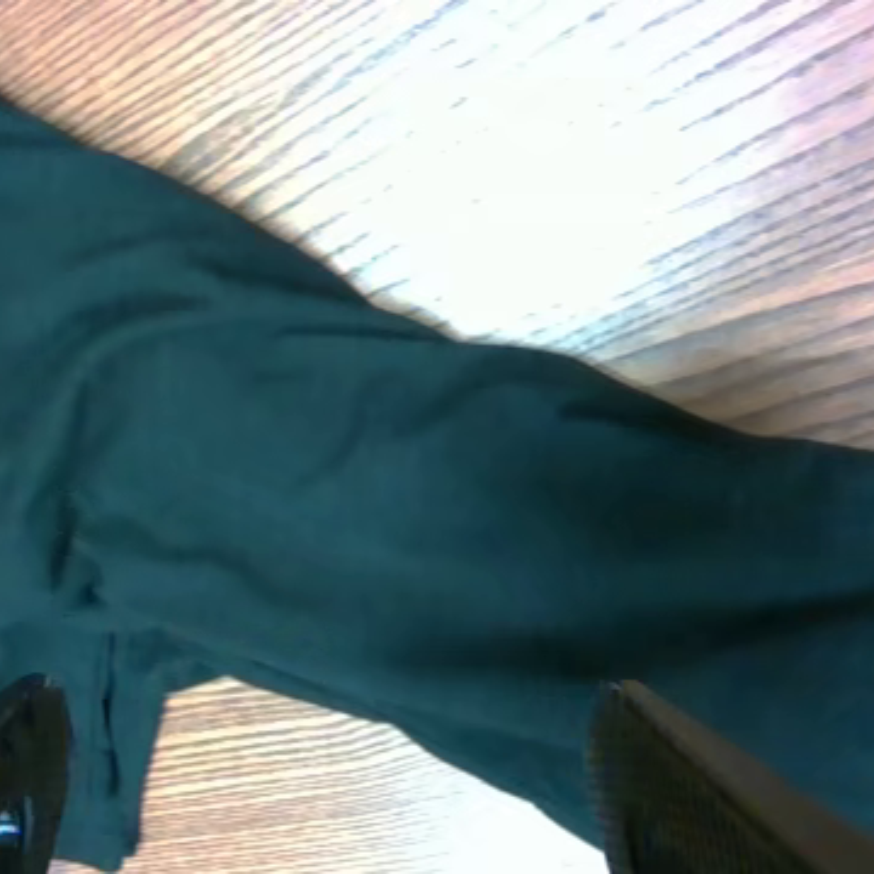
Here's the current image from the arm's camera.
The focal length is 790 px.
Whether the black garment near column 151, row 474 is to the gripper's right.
No
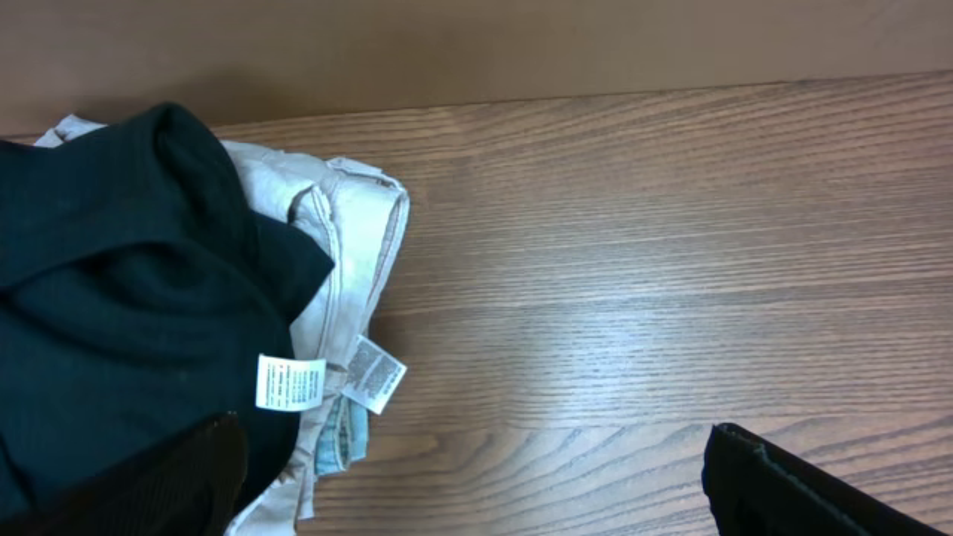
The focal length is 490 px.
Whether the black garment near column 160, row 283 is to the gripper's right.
No
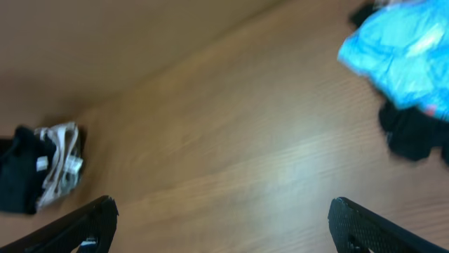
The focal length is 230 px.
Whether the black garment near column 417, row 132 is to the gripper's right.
Yes
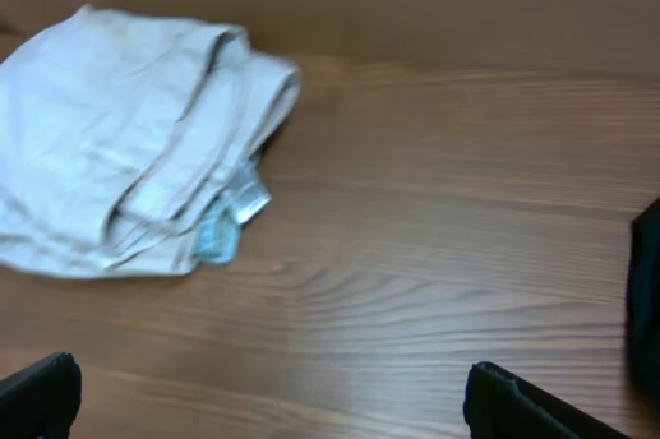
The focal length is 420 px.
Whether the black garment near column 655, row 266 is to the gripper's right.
Yes
